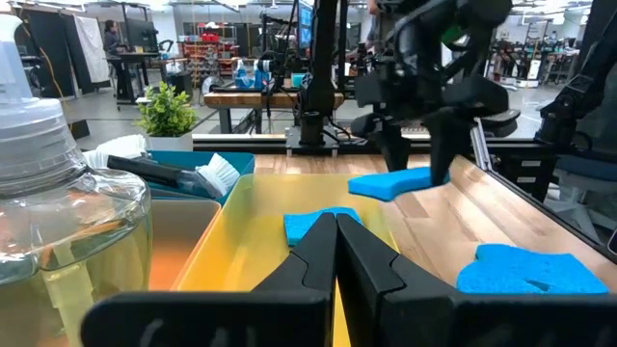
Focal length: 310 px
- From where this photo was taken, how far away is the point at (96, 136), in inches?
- Approx. 123.0 inches
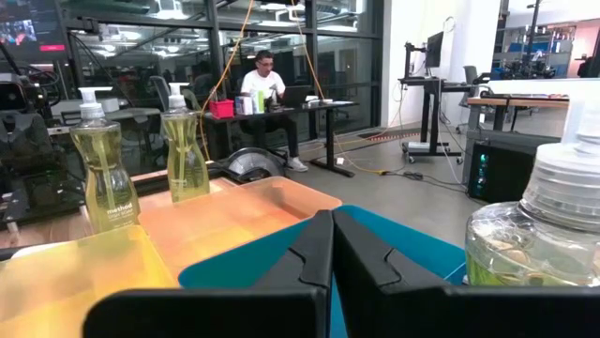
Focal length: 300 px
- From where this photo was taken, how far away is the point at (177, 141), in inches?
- Approx. 22.2 inches
